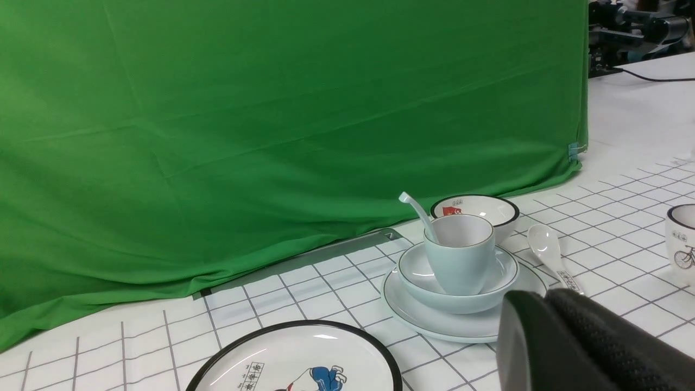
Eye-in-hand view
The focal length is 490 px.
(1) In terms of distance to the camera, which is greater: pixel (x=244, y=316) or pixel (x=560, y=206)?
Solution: Pixel (x=560, y=206).
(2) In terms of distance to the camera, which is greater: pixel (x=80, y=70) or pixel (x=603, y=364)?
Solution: Pixel (x=80, y=70).
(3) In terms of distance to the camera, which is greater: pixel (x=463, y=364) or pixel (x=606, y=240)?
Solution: Pixel (x=606, y=240).
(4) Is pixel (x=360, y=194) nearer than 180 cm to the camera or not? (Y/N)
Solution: Y.
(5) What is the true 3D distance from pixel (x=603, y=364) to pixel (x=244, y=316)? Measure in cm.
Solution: ~51.0 cm.
